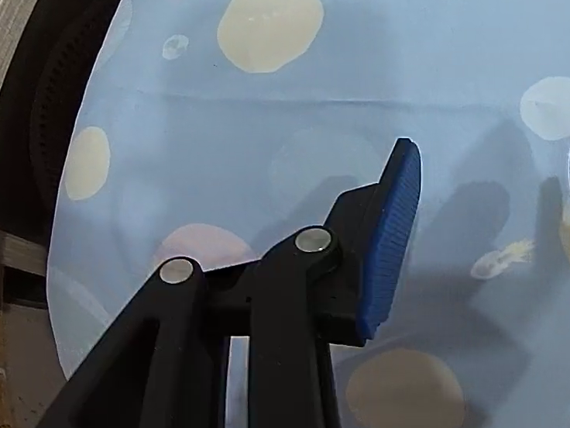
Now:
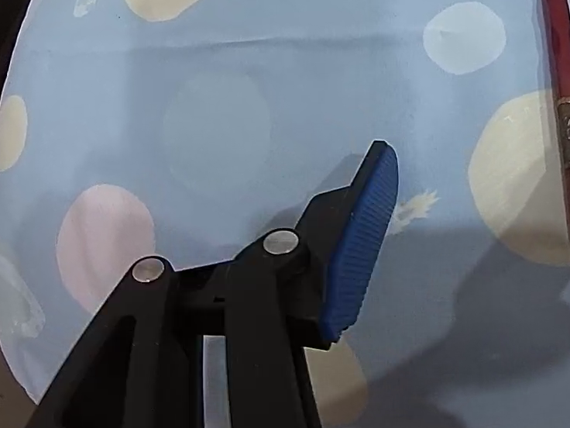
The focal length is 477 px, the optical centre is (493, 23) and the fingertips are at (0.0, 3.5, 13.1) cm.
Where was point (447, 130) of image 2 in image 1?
[541, 188]
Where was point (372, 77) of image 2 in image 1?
[474, 142]
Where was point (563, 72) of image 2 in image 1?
out of view
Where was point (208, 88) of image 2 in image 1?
[315, 144]
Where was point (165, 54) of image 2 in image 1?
[265, 106]
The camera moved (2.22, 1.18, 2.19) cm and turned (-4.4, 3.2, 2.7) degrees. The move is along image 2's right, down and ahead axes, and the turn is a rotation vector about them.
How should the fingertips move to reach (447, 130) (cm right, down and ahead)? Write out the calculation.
Same point in image 1: (541, 188)
Lens distortion: small
Corrected for the turn = (541, 188) rotated by (4.4, -3.2, -2.7) degrees = (520, 146)
Shift in x = 520 − 447 = 73 px
Pixels from centre = 520 − 493 = 27 px
Depth = (focal length × move right − pixels from centre × move ahead) ÷ shift = (477 × 2.22 − 27 × 2.19) ÷ 73 = (1058.94 − 59.13) ÷ 73 = 999.81 ÷ 73 = 13.7 cm
Right of the camera = (x − centre x) × depth ÷ focal length = (447 − 493) × 13.7 ÷ 477 = -1.3 cm
Down from the camera = (y − centre y) × depth ÷ focal length = (130 − 23) × 13.7 ÷ 477 = 3.1 cm
Offset = (right, down, depth) − fingertips = (-1.3, 3.1, 13.7) − (0.0, 3.5, 13.1) = (-1.3, -0.4, 0.6) cm
Is that point where the fingertips would close? maybe
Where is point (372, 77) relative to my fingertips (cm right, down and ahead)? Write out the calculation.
Same point in image 1: (474, 142)
Lens distortion: small
Corrected for the turn = (474, 142) rotated by (4.4, -3.2, -2.7) degrees = (452, 105)
Shift in x = 452 − 372 = 80 px
Pixels from centre = 452 − 493 = -41 px
Depth = (focal length × move right − pixels from centre × move ahead) ÷ shift = (477 × 2.22 − (-41) × 2.19) ÷ 80 = (1058.94 − (-89.79)) ÷ 80 = 1148.73 ÷ 80 = 14.4 cm
Right of the camera ≈ -3.8 cm
Down from the camera ≈ 1.7 cm
Offset = (right, down, depth) − fingertips = (-3.8, 1.7, 14.4) − (0.0, 3.5, 13.1) = (-3.8, -1.8, 1.3) cm
Is that point where the fingertips would close? no
